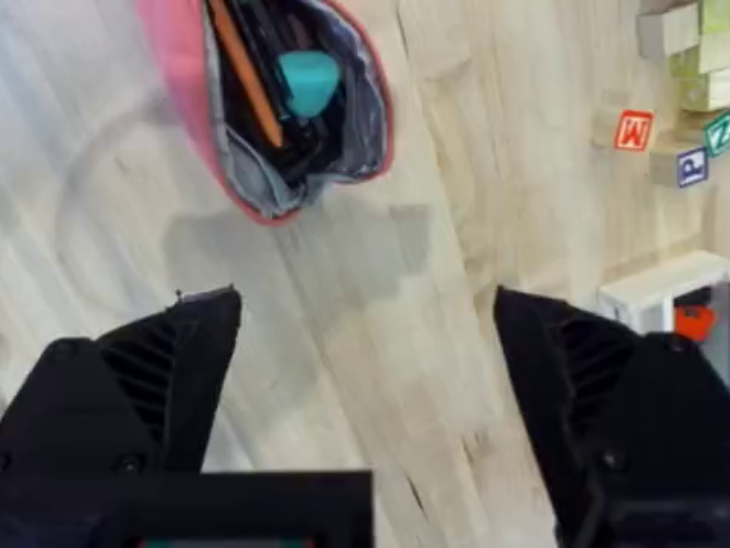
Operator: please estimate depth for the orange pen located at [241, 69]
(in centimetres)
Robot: 32.9 centimetres
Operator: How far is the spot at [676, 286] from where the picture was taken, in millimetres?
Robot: 475 millimetres
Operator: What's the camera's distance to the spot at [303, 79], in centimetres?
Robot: 34.6 centimetres
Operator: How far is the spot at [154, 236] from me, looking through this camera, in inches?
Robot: 15.3 inches
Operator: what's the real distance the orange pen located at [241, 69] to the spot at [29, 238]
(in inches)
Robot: 7.2 inches
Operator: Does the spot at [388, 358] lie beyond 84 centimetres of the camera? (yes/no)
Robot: no
